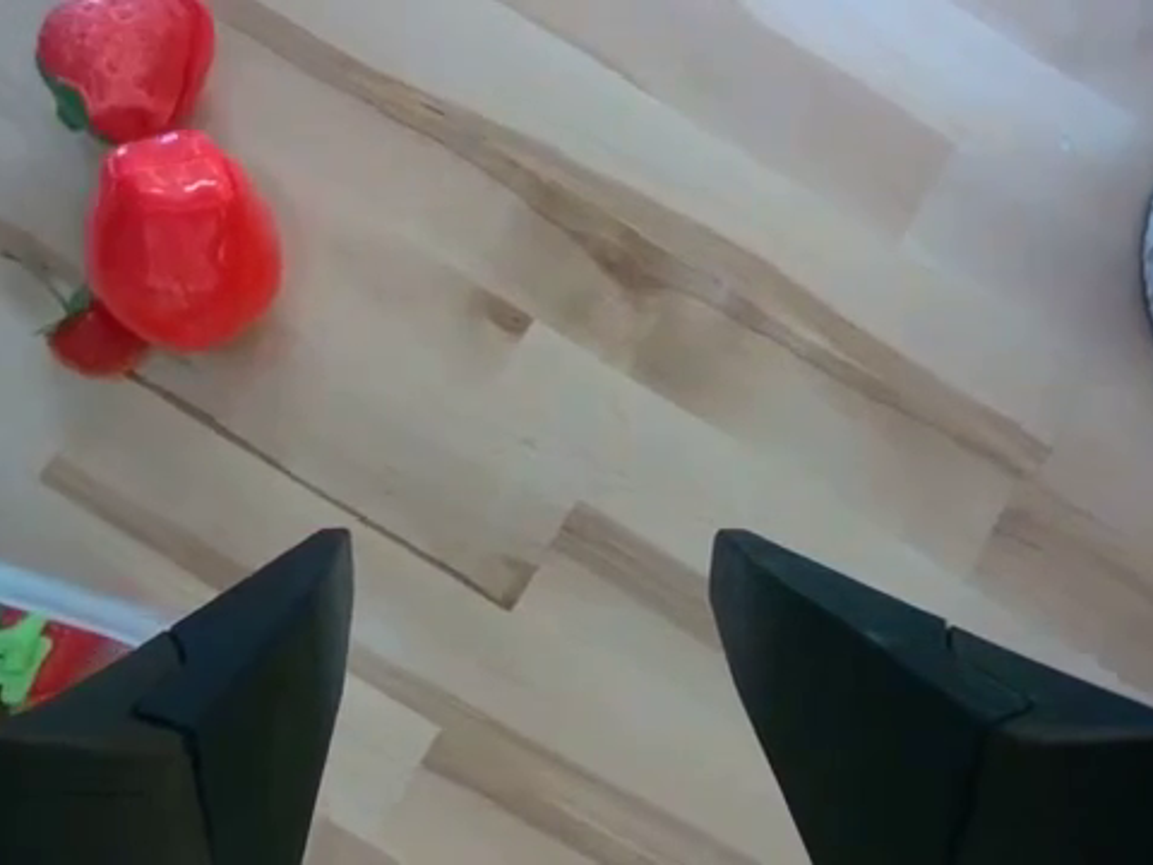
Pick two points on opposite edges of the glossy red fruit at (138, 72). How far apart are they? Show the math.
Real size: about 4.7 cm
Endpoints: (42, 72), (205, 72)
Size in the image = 205 - 42 = 163 px
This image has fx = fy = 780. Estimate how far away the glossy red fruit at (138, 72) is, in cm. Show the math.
Depth = focal length * real size / size in the image = 780 * 4.7 / 163 = 22.5 cm
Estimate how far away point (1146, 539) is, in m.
0.268
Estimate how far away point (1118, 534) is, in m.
0.267
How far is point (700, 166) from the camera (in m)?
0.269
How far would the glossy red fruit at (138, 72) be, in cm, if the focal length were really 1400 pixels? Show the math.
Depth = focal length * real size / size in the image = 1400 * 4.7 / 163 = 40.4 cm
